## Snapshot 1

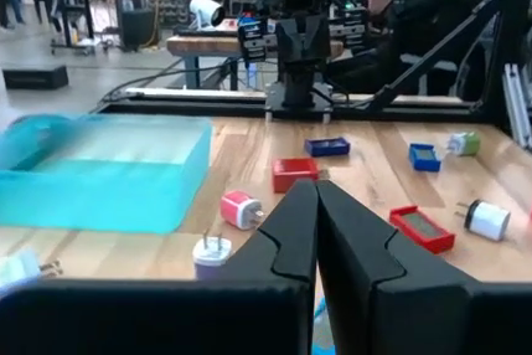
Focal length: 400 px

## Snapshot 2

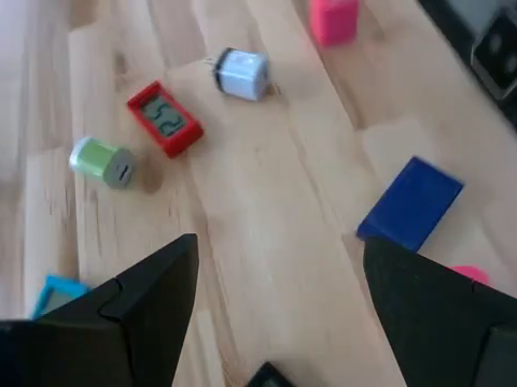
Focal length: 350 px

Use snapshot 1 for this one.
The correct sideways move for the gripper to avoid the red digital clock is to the left.
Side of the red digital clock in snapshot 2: left.
